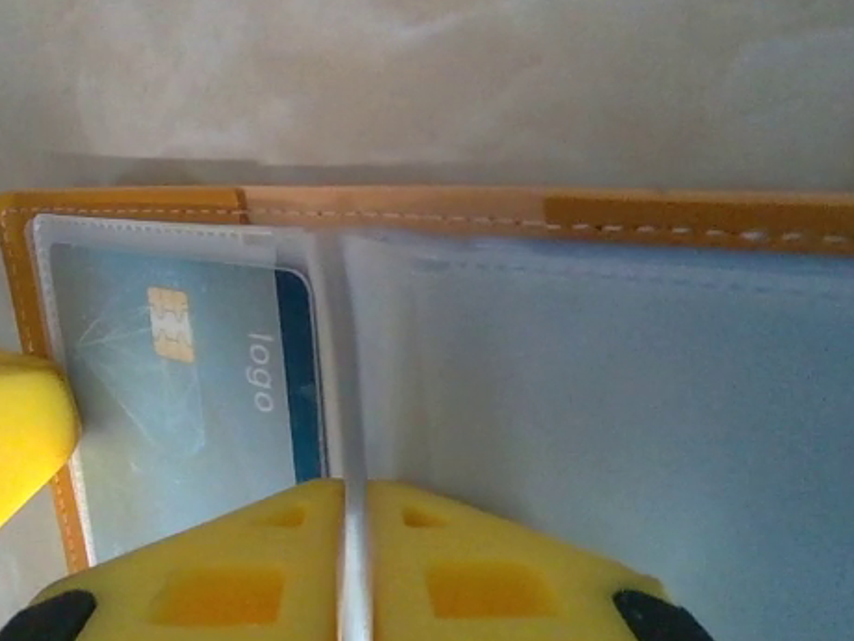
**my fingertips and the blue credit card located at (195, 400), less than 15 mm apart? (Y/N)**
N

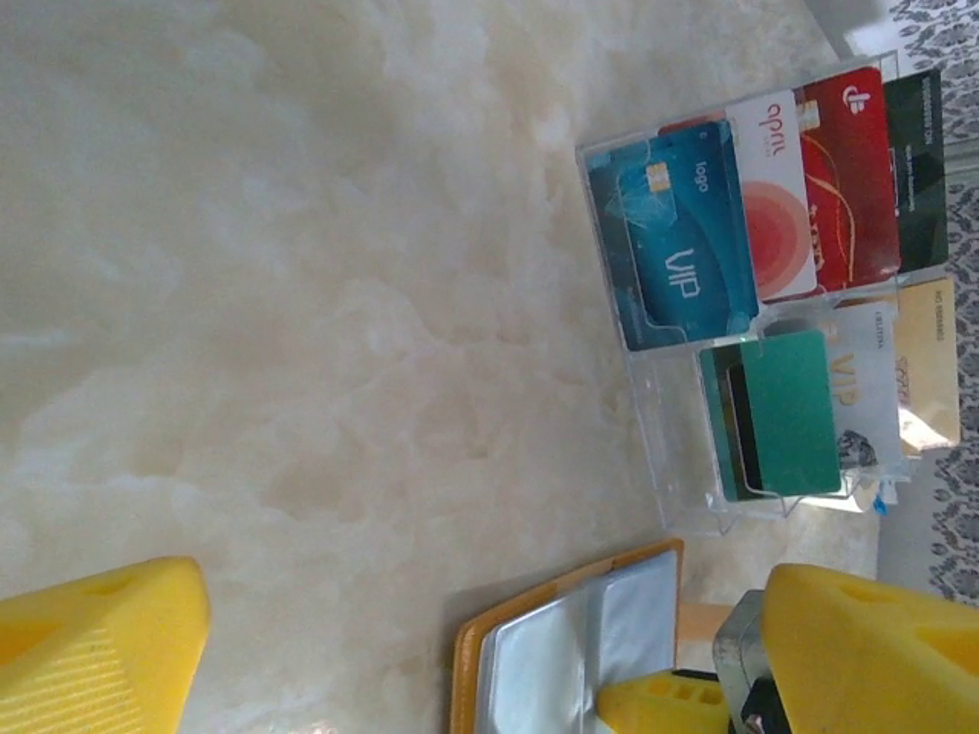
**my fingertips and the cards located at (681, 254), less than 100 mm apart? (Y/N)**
N

